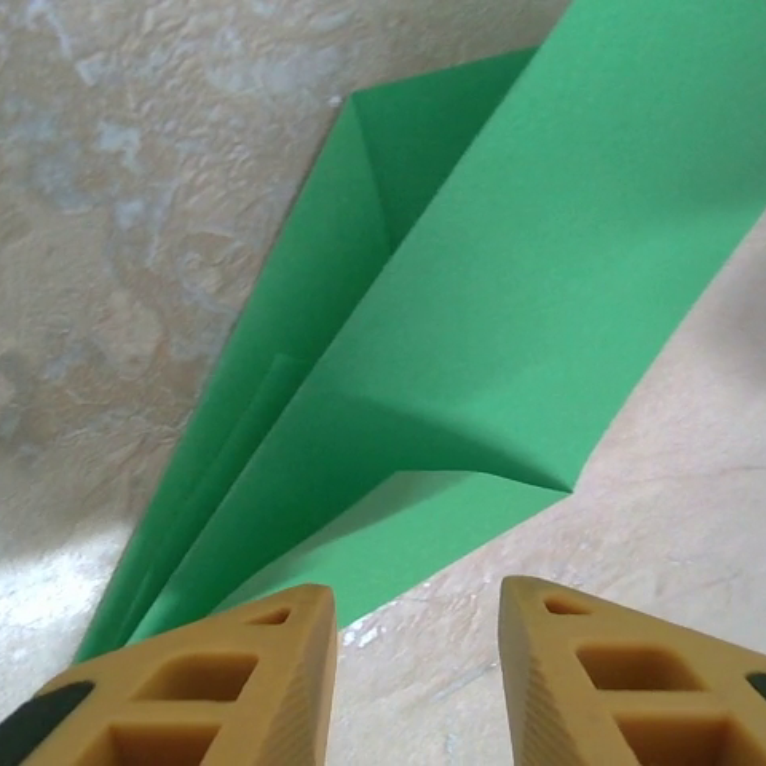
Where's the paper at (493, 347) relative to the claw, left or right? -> Right
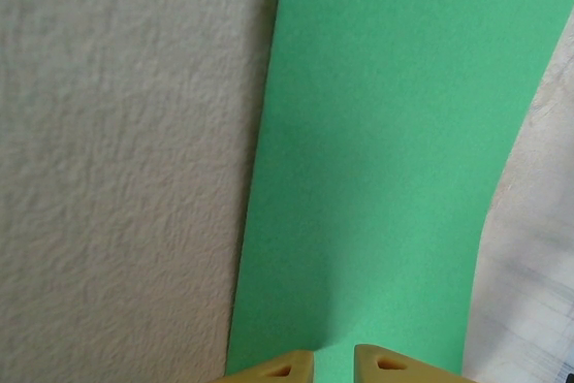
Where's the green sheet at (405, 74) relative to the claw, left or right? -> Right
